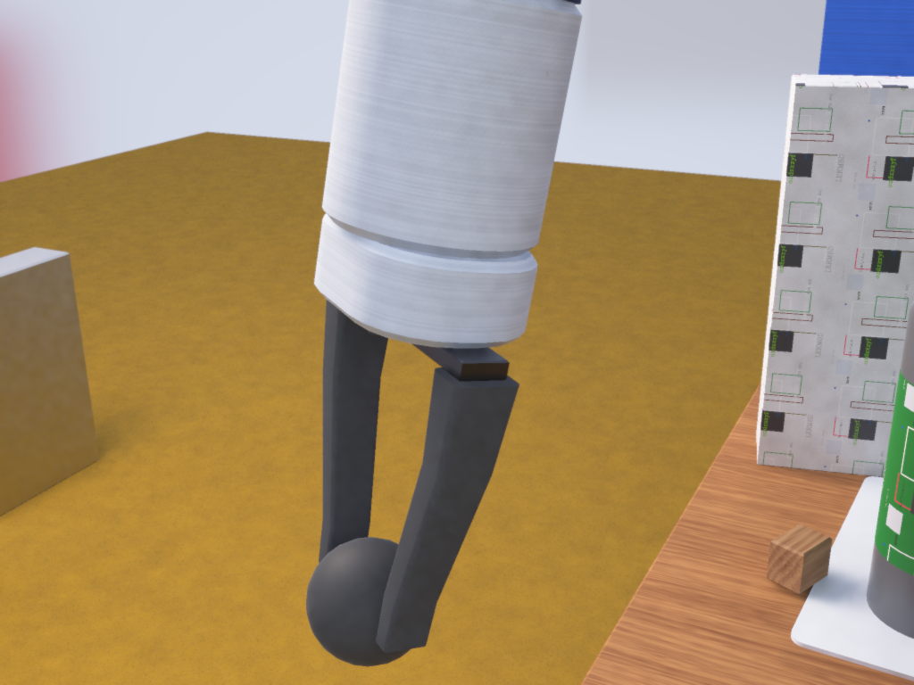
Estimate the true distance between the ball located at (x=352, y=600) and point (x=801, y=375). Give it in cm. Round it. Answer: ~53 cm
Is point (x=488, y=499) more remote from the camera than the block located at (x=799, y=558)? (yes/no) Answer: yes
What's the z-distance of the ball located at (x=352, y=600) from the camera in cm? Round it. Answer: ~34 cm
